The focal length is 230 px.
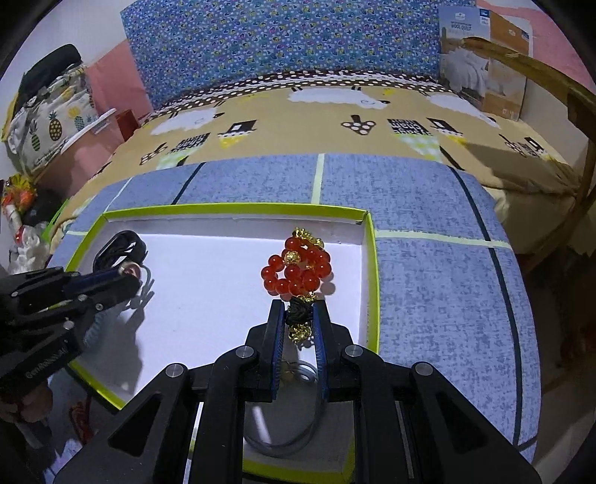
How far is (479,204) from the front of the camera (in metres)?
0.17

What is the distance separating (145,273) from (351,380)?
184mm

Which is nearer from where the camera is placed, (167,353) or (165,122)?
(167,353)

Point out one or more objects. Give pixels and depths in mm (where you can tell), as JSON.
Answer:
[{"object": "grey hair tie", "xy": [279, 428]}, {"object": "red cord", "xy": [80, 421]}, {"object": "red bead bracelet", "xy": [296, 270]}, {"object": "tray", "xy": [373, 261], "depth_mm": 119}]

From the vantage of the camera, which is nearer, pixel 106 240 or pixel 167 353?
pixel 167 353

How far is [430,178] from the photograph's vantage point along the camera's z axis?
19.9 centimetres

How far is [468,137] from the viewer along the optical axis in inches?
16.13

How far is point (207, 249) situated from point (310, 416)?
0.14m

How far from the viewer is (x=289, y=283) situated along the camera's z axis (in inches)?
4.77

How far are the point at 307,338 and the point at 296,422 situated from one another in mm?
49

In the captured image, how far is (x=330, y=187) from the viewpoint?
0.20 m

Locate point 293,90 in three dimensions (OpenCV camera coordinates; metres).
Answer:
(-0.012, -0.621, 0.736)

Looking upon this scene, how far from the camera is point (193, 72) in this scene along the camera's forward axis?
0.88 meters

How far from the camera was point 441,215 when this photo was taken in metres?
0.17

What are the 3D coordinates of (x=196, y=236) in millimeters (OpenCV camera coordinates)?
(-86, -11, 186)

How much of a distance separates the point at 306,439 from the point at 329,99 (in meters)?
0.79

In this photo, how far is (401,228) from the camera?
0.541ft

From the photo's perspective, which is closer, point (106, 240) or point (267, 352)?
point (267, 352)
